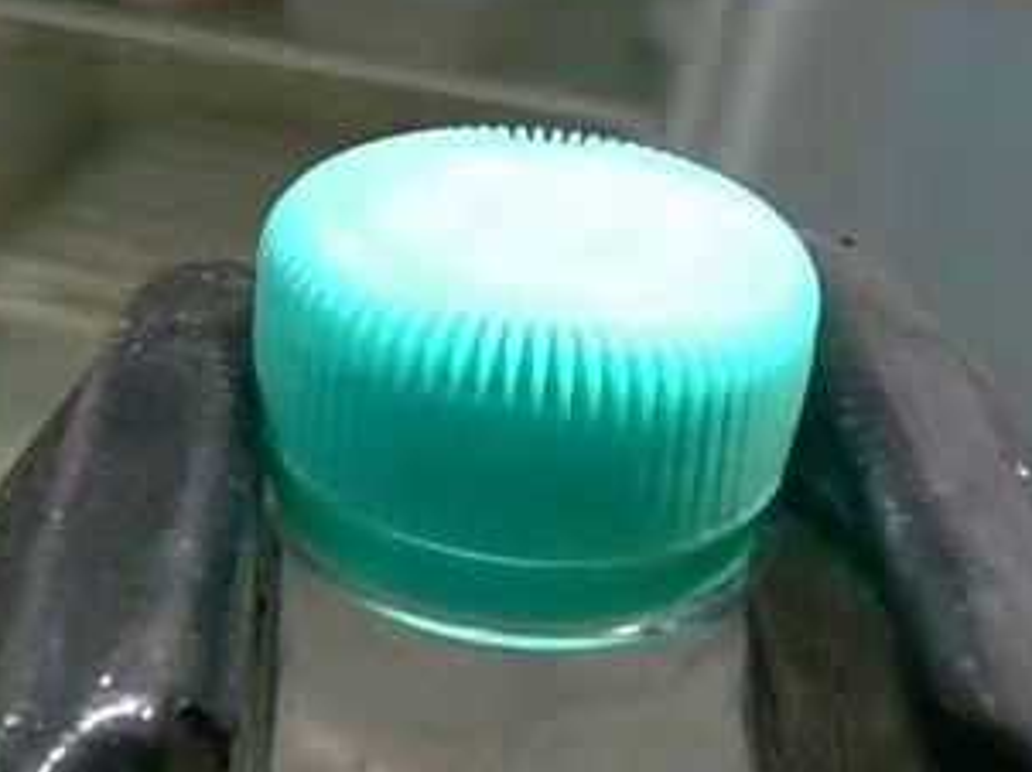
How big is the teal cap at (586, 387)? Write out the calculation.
Physical span: about 2.8 cm
Opposite edges: (259, 366), (801, 402)
Span in the image = sqrt((801 - 259)^2 + (402 - 366)^2) = 543 px
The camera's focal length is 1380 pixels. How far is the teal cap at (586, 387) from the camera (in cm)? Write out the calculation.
Depth = focal length * physical span / span in the image = 1380 * 2.8 / 543 = 7.1 cm
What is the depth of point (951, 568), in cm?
6.1
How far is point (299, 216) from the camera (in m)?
0.076
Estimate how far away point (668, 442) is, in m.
0.065
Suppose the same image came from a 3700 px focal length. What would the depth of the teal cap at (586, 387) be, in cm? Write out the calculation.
Depth = focal length * physical span / span in the image = 3700 * 2.8 / 543 = 19.1 cm
